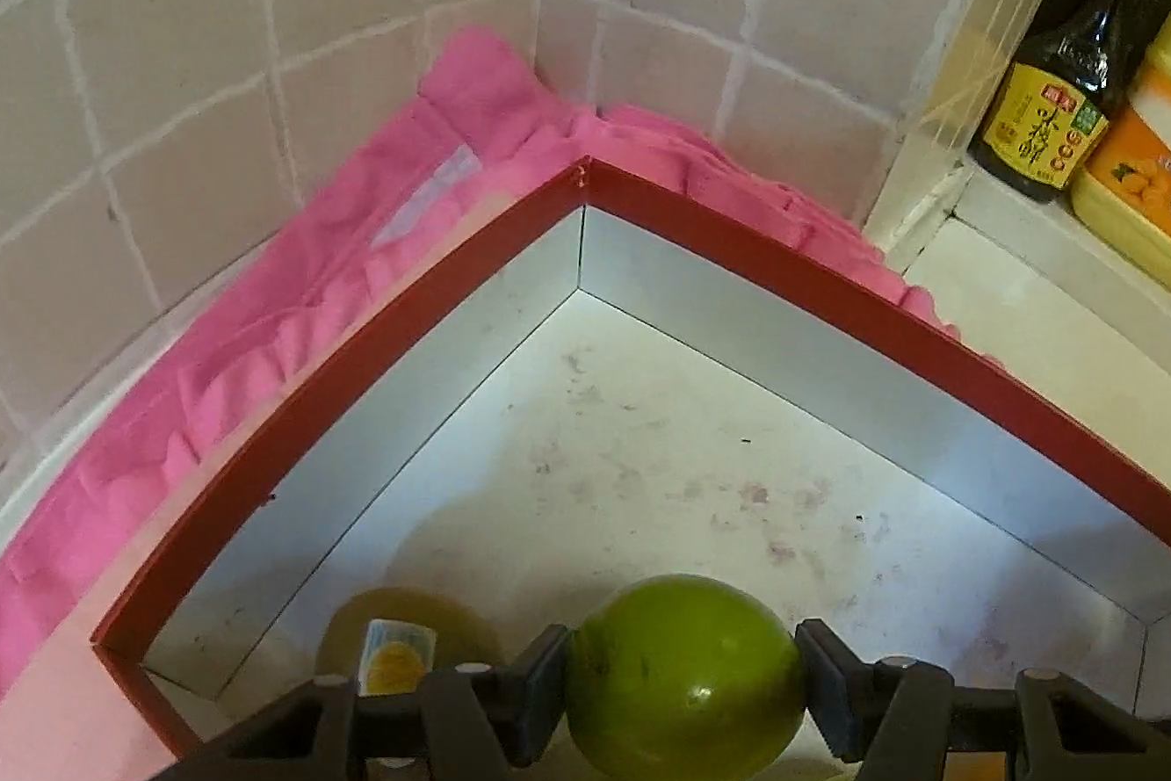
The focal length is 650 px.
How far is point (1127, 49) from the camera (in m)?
0.302
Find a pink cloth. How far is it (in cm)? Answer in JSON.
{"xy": [244, 357], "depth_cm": 20.2}
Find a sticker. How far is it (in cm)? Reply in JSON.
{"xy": [402, 642], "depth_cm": 13.6}
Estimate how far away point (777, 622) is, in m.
0.130
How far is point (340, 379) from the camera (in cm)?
15.9
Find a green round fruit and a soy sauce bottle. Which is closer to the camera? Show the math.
Green round fruit: pixel (683, 677), depth: about 11.5 cm
Soy sauce bottle: pixel (1070, 75), depth: about 32.4 cm
Depths: 11.5 < 32.4
Answer: green round fruit
